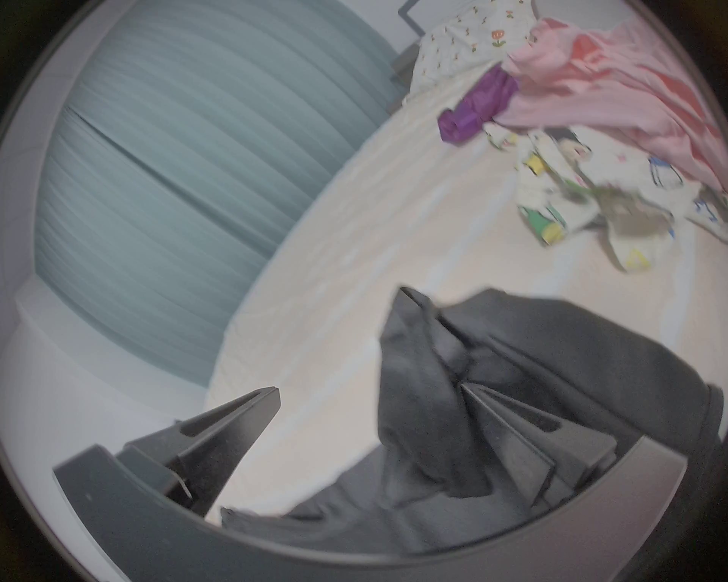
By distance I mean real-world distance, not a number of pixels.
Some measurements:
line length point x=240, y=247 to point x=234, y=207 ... 0.272 m
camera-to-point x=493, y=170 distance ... 0.160 m
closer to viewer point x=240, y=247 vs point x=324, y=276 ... point x=324, y=276
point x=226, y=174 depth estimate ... 0.914 m
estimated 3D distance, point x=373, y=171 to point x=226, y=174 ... 1.042 m
